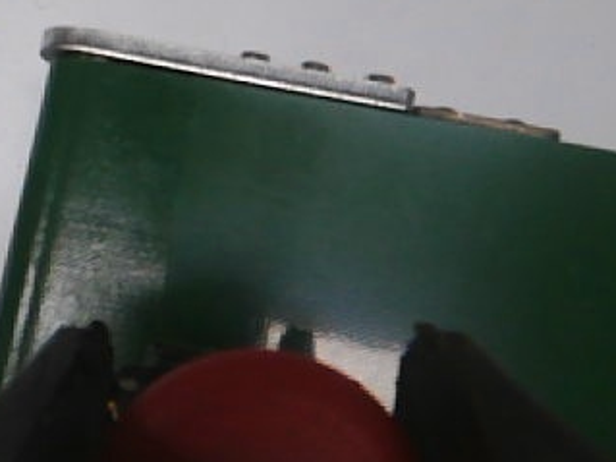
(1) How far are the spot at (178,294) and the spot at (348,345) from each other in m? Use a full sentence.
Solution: The distance of the spot at (178,294) from the spot at (348,345) is about 0.04 metres.
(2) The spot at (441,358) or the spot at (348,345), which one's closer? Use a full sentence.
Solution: Of the spot at (441,358) and the spot at (348,345), the one nearer the lens is the spot at (441,358).
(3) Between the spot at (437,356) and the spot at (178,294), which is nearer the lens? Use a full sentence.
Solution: The nearer to the camera, of the spot at (178,294) and the spot at (437,356), is the spot at (437,356).
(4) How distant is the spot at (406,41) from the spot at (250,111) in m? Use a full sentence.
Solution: The distance of the spot at (250,111) from the spot at (406,41) is about 0.09 metres.
